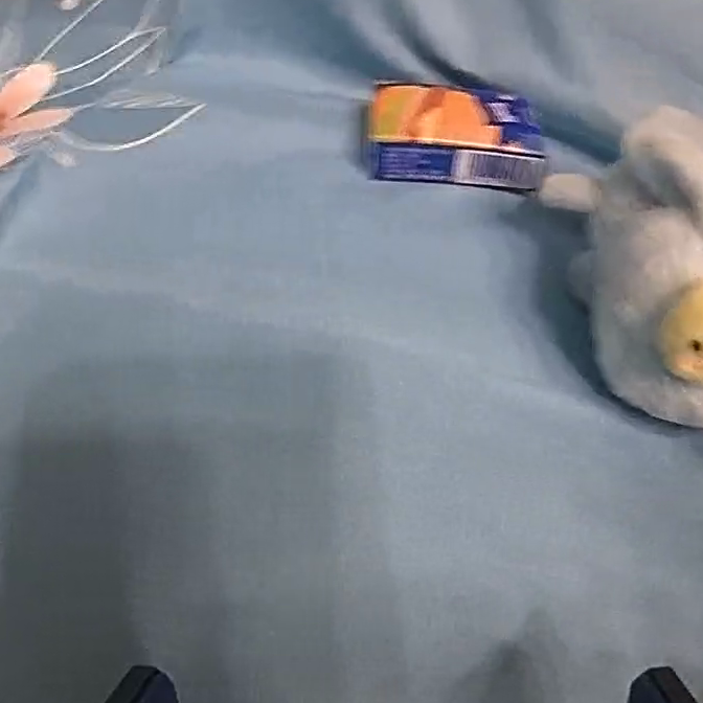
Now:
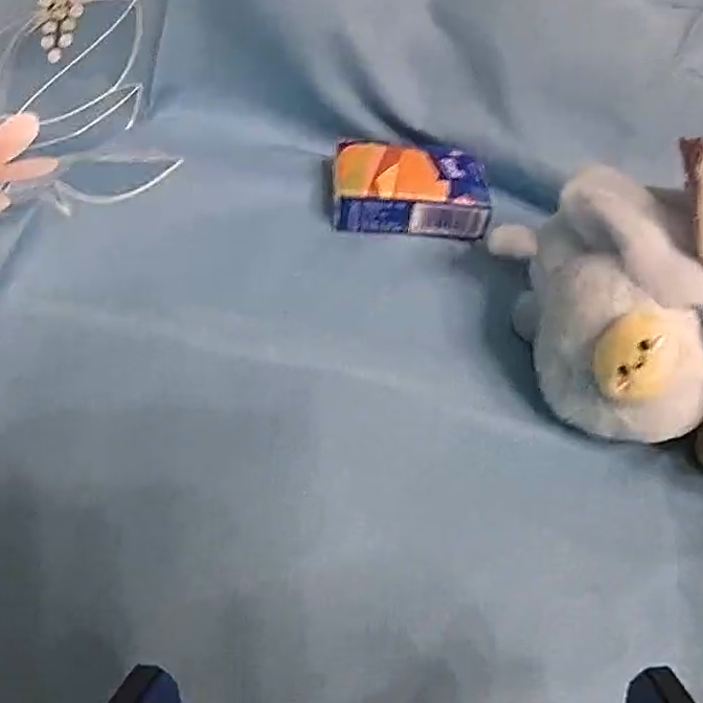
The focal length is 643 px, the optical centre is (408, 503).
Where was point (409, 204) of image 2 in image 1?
[454, 150]
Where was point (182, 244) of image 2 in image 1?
[193, 193]
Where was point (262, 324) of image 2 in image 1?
[276, 282]
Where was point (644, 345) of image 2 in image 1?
out of view
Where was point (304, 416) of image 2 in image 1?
[318, 389]
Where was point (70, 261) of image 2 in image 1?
[66, 214]
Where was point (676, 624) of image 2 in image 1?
out of view
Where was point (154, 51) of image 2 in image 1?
out of view
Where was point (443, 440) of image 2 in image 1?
[481, 420]
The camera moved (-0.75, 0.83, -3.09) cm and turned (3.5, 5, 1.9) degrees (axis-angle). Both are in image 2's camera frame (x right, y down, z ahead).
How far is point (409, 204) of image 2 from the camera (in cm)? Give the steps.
Same point in image 1: (454, 150)
Lens distortion: too large to triangulate
Estimated depth ≈ 27.3 cm
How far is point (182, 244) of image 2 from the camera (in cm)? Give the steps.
Same point in image 1: (193, 193)
Lens distortion: too large to triangulate
Estimated depth ≈ 23.2 cm
